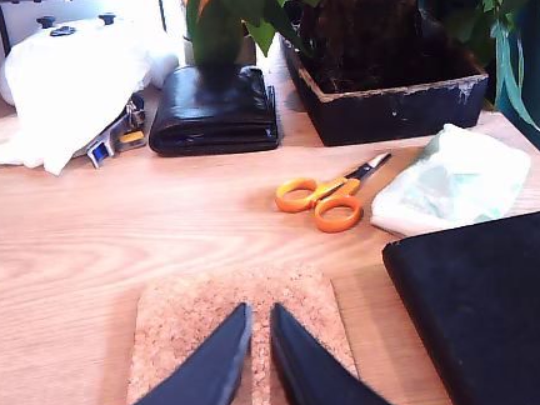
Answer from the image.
Out of the surface at <370, 264> and the surface at <128, 19>, the one further from the camera is the surface at <128, 19>.
Out of the surface at <149, 221> and the surface at <271, 133>, the one further from the camera is the surface at <271, 133>.
Out of the surface at <388, 274> and the surface at <470, 376>, the one further from the camera is the surface at <388, 274>.
The distance between the lens and the surface at <159, 50> is 48 cm.
The segment joining the surface at <149, 221> and the surface at <370, 264> has a length of 14 cm.
The segment joining the surface at <470, 376> and the surface at <128, 19> has a length of 45 cm.
The segment joining the surface at <271, 133> and the surface at <388, 274> has a length of 15 cm.
